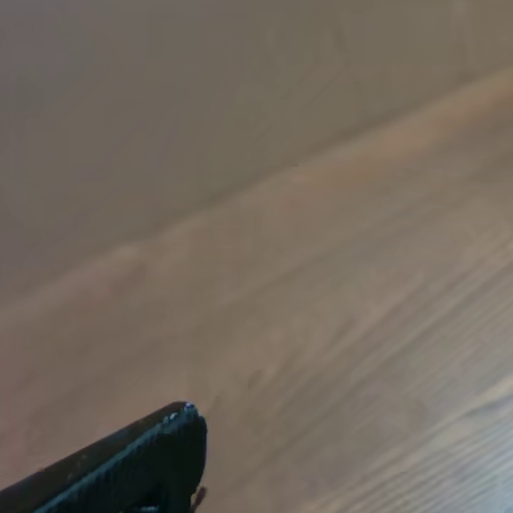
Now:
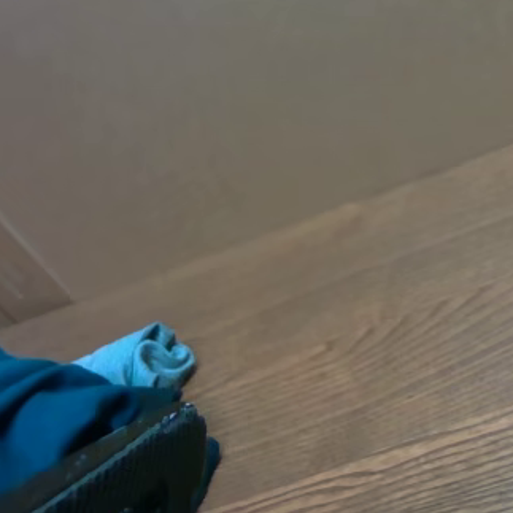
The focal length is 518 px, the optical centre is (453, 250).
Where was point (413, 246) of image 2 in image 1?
[211, 303]
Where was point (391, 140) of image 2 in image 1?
[160, 172]
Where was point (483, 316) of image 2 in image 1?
[301, 386]
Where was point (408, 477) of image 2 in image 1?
out of view
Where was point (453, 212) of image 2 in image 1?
[248, 253]
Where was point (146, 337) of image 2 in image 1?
out of view
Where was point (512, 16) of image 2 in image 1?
[281, 33]
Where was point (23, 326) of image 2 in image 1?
out of view
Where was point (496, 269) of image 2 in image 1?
[305, 326]
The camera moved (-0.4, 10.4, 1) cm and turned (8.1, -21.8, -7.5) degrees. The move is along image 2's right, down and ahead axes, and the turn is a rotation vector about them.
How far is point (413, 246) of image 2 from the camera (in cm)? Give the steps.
Same point in image 1: (211, 303)
Lens distortion: small
Without the rotation = (211, 303) rotated by (-8.1, 21.8, 7.5) degrees = (412, 353)
Parallax in y = 353 − 246 = 107 px
Pixels from centre = 353 − 250 = 103 px
Depth = (focal length × move down − pixels from centre × move ahead) ÷ parallax = (518 × 10.4 − 103 × 1) ÷ 107 = (5387.2 − 103) ÷ 107 = 5284.2 ÷ 107 = 49.4 cm
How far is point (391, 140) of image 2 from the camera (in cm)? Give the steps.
Same point in image 1: (160, 172)
Lens distortion: small
Without the rotation = (160, 172) rotated by (-8.1, 21.8, 7.5) degrees = (391, 231)
Parallax in y = 231 − 140 = 91 px
Pixels from centre = 231 − 250 = -19 px
Depth = (focal length × move down − pixels from centre × move ahead) ÷ parallax = (518 × 10.4 − (-19) × 1) ÷ 91 = (5387.2 − (-19)) ÷ 91 = 5406.2 ÷ 91 = 59.4 cm
